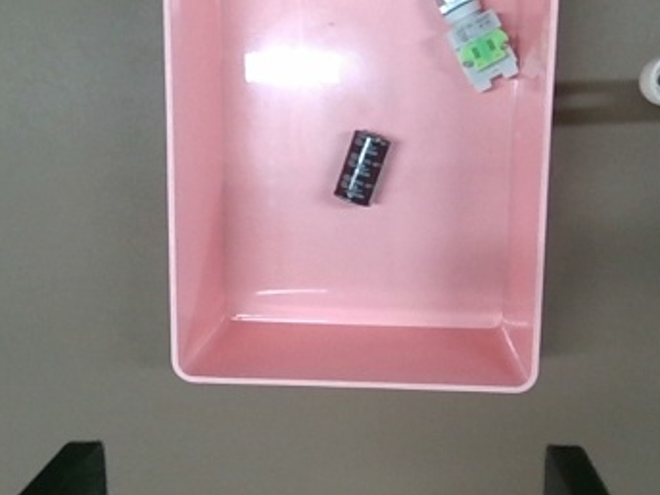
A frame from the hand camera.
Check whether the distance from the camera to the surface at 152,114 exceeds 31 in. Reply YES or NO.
NO

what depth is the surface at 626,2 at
The camera is 52.5 cm from the surface at 626,2.

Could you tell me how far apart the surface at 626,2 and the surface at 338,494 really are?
approx 44.5 cm

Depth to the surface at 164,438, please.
I'd estimate 62.3 cm.

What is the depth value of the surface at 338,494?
I'd say 61.9 cm.

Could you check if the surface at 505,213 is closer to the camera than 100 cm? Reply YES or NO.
YES

